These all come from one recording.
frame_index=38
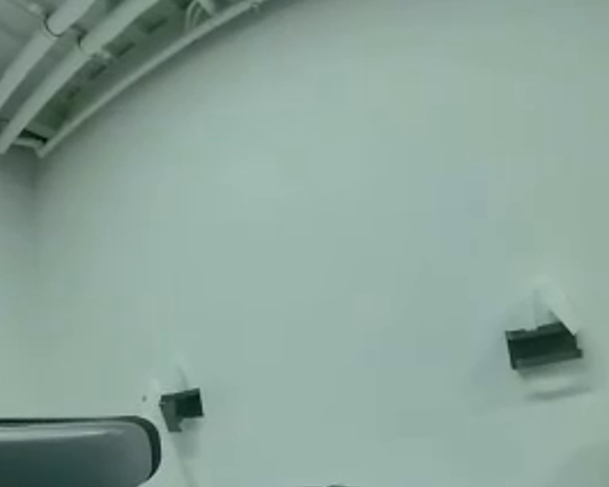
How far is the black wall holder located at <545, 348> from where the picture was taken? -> 0.71 m.
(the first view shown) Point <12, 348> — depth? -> 1.48 m.
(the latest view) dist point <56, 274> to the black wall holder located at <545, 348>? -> 2.15 m.
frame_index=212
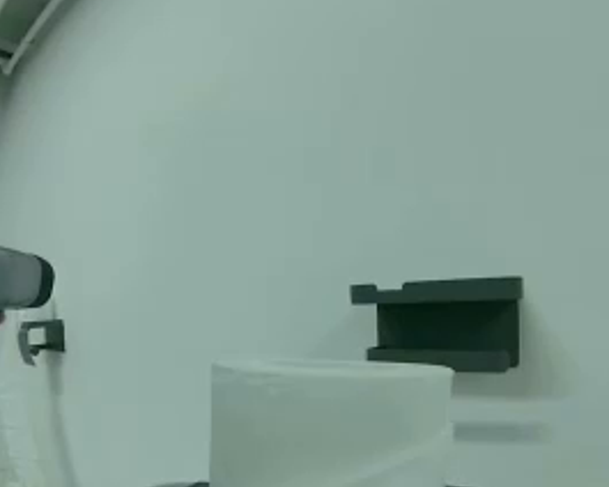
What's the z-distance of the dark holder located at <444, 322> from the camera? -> 0.37 m.
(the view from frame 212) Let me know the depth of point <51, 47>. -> 1.43 m.
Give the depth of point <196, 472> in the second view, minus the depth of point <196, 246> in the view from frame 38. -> -0.69 m.
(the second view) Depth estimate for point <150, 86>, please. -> 0.81 m.
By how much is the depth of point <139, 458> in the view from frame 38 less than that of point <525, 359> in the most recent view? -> 0.23 m.
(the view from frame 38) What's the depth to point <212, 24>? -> 1.42 m.
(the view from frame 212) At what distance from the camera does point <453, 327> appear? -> 0.36 m.
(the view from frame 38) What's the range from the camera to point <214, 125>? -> 1.36 m.
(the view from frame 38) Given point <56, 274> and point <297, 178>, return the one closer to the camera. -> Point <297, 178>.
